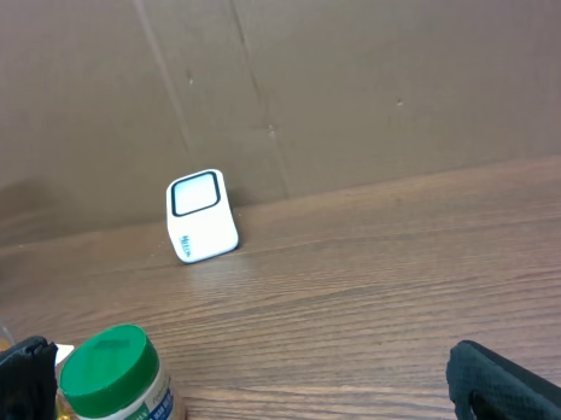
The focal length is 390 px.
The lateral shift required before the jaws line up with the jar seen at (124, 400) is 92 millimeters to the left.
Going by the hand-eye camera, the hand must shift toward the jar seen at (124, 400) down.
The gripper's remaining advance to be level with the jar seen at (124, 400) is 111 millimeters.
